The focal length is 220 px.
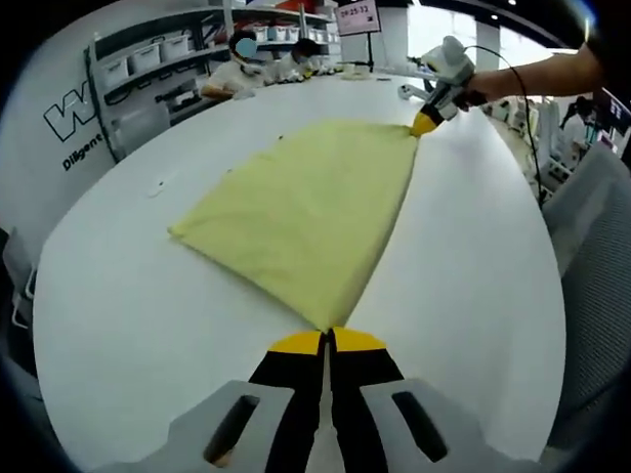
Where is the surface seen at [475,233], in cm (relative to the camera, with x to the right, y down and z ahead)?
(15.6, -0.2, 17.0)

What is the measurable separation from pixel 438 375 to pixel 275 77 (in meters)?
1.618

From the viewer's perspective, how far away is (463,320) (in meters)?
0.118

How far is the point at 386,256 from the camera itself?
0.165m

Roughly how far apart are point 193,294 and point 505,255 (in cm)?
28.6

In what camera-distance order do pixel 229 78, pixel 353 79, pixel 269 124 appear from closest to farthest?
pixel 269 124
pixel 353 79
pixel 229 78

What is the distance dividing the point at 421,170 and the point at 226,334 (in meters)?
0.281

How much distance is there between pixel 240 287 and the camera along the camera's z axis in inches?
6.36

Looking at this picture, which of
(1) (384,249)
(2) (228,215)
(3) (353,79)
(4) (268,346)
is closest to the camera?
(4) (268,346)

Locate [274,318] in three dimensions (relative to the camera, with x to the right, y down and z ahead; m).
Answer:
(-0.029, 0.057, 0.142)

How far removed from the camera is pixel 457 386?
92mm

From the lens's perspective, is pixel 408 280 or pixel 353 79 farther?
pixel 353 79

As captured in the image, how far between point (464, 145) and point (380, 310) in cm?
36.6

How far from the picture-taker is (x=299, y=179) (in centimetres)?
24.8

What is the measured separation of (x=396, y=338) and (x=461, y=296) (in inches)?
2.38

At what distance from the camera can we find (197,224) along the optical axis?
0.214m

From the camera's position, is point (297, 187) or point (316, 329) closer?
point (316, 329)

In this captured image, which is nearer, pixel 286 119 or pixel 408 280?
pixel 408 280

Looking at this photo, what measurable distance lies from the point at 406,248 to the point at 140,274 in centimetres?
26.5

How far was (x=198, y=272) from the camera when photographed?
17.4 cm

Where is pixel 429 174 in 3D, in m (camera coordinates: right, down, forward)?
(0.147, -0.079, 0.245)

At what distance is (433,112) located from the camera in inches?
11.04

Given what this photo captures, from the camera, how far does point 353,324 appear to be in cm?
13.4
